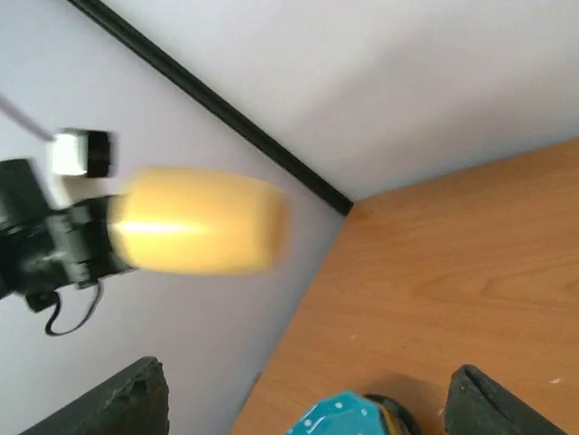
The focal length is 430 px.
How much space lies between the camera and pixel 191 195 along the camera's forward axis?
0.292 m

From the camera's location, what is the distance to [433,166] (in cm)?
67.7

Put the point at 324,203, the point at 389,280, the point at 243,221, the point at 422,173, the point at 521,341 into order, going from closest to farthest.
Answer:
the point at 243,221 → the point at 521,341 → the point at 389,280 → the point at 422,173 → the point at 324,203

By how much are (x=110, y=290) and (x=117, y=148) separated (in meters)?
0.254

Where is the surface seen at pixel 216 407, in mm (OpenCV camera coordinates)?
(-139, 360, 801)

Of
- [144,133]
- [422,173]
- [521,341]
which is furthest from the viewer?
[144,133]

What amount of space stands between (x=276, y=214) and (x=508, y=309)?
0.278 metres

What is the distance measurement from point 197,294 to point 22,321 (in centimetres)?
28.6

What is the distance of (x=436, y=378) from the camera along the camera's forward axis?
0.438 meters

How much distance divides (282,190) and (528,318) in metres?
0.590

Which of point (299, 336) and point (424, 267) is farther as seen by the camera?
point (299, 336)

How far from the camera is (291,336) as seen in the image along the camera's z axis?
2.529 ft

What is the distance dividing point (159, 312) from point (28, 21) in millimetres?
550

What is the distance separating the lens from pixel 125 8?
2.557ft

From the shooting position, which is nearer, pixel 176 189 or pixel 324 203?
pixel 176 189

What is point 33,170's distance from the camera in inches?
16.11

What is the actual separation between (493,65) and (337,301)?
16.70 inches

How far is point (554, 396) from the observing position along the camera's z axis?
0.329 metres

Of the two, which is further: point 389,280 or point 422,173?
point 422,173

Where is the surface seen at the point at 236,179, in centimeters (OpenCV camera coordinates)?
(-3.8, -2.7, 30.7)

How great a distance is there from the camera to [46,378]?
69.9 centimetres

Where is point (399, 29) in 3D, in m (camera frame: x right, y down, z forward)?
(0.129, -0.219, 0.500)

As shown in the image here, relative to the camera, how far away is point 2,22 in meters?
0.728
